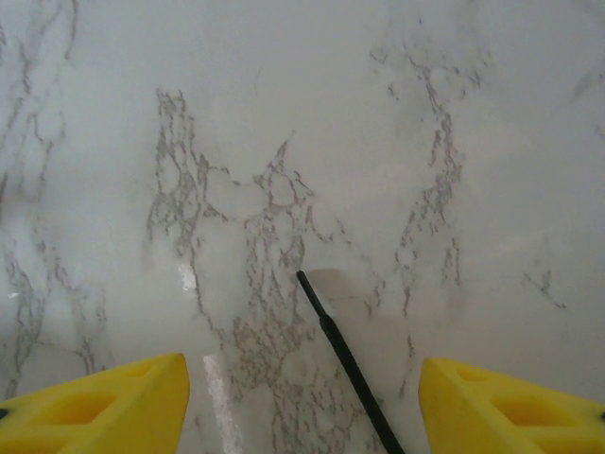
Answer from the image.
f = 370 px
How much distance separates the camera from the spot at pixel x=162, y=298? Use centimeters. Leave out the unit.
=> 13.5
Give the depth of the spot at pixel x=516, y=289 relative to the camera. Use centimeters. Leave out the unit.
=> 11.6
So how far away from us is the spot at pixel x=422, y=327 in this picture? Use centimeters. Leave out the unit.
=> 11.9
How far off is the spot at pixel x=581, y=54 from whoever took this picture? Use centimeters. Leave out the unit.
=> 12.2
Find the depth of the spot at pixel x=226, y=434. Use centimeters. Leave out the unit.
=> 12.5
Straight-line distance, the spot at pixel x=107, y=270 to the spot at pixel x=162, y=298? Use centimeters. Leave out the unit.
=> 2.5
